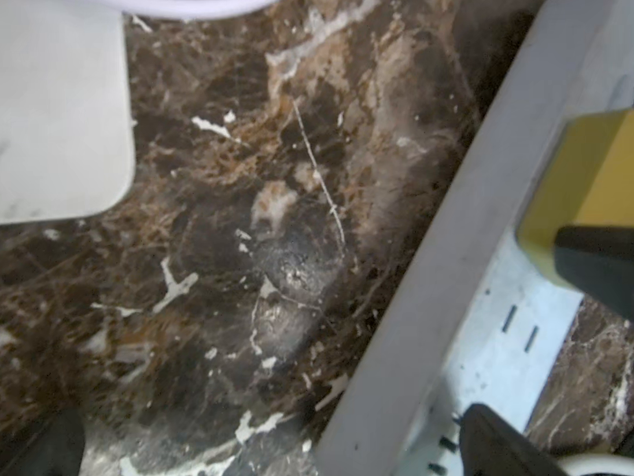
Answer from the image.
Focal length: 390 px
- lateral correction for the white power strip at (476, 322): right
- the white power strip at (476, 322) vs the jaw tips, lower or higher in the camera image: higher
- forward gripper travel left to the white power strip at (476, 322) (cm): 1.4
